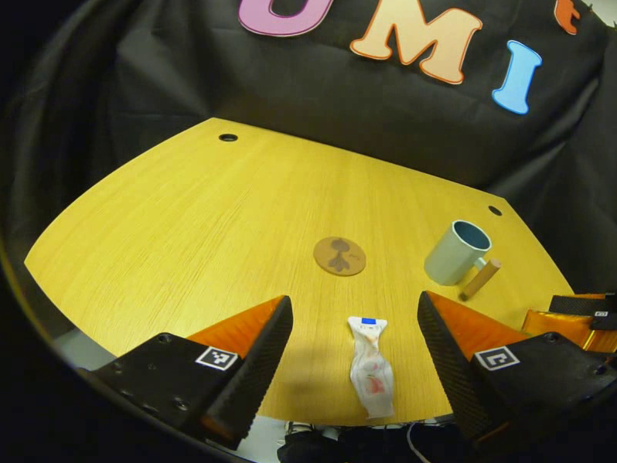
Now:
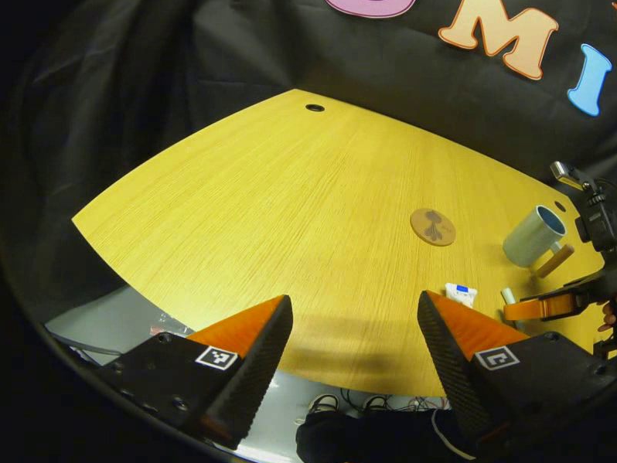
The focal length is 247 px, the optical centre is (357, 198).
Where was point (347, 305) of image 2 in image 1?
hidden
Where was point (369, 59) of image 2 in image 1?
[280, 80]
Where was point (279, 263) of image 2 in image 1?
[179, 304]
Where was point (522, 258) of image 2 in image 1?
[446, 278]
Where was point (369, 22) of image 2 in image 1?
[281, 41]
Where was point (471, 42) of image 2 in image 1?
[384, 52]
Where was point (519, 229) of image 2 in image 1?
[439, 248]
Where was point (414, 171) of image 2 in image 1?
[324, 196]
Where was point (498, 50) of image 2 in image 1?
[414, 57]
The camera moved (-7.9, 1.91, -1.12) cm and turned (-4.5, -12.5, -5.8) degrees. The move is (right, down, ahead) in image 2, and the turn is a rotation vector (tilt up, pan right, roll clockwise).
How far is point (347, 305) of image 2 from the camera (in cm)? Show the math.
Match in image 1: hidden, so can't triangulate
Estimated depth ≈ 24.6 cm
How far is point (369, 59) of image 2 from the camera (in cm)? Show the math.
Match in image 1: (280, 80)
Lens distortion: too large to triangulate
Estimated depth ≈ 62.6 cm
